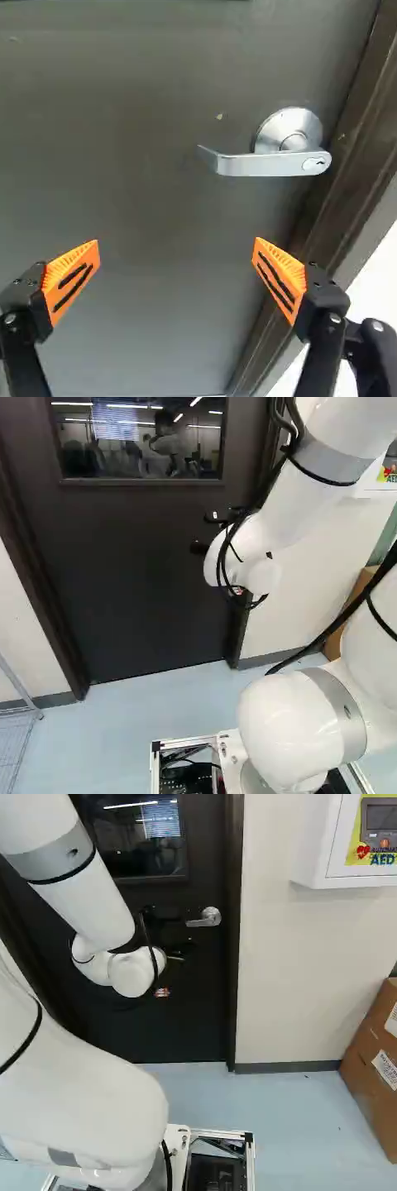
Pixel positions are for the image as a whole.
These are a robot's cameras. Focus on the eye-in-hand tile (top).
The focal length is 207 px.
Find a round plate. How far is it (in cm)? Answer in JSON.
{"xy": [289, 123], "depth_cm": 25.1}
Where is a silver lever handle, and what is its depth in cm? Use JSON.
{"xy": [269, 163], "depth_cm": 21.6}
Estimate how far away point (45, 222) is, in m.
0.331
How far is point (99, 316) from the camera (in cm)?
46.8
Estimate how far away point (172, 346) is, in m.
0.551
